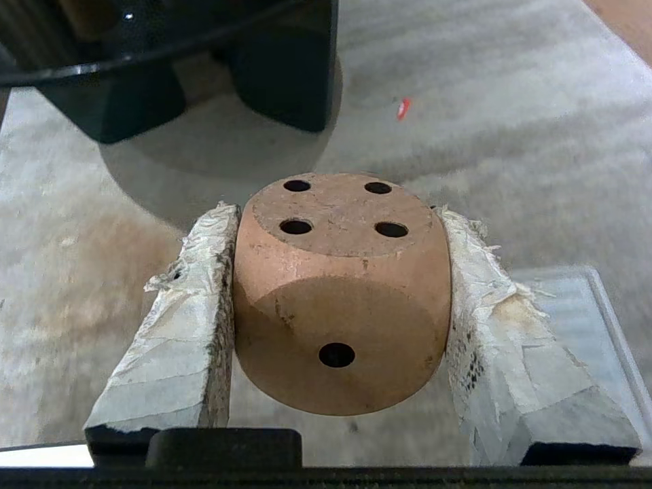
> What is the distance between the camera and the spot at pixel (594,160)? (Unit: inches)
31 inches.
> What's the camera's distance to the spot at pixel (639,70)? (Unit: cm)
88 centimetres.
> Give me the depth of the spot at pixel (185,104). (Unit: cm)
104 centimetres.
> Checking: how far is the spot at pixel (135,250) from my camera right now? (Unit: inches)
35 inches.
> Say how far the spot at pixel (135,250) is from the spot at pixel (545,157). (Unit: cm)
82 centimetres.
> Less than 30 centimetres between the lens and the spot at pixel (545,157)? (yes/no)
No.
